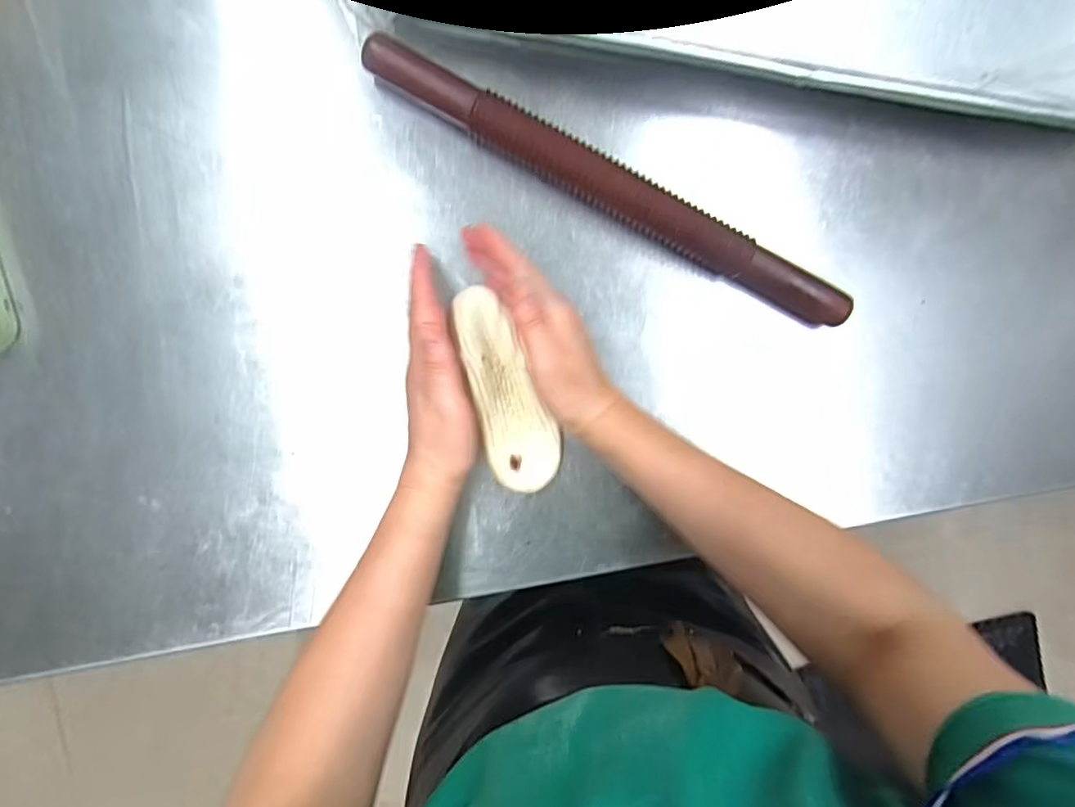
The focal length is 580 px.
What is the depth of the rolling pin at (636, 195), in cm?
43.3
